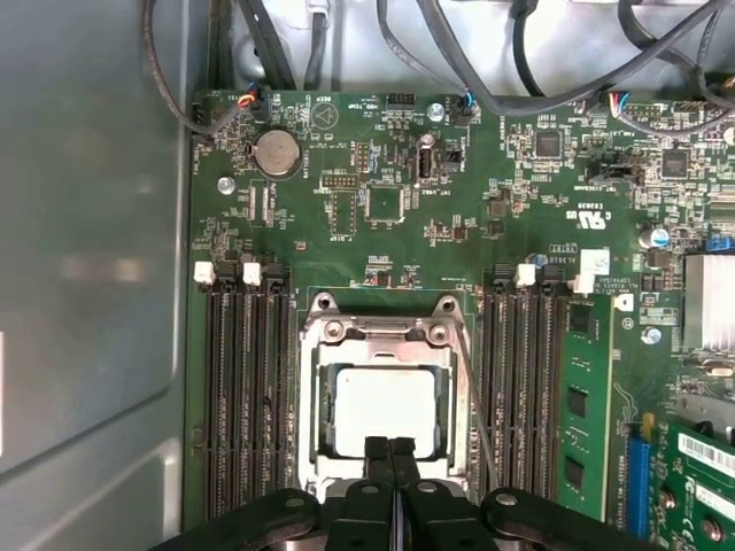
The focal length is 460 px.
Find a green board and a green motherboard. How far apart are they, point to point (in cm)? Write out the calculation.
Green board: pixel (565, 186), depth ~ 20.6 cm
Green motherboard: pixel (557, 223), depth ~ 20.6 cm
Difference across the image ~ 1.7 cm
Depth difference = 20.6 - 20.6 = 0.0 cm
Distance = sqrt(difference across the image**2 + depth difference**2) = sqrt(1.7**2 + 0.0**2) = 1.7 cm
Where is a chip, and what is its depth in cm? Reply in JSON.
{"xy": [549, 138], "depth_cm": 20.6}
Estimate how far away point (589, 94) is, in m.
0.199
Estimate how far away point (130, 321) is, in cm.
16.3
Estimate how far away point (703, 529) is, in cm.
16.3
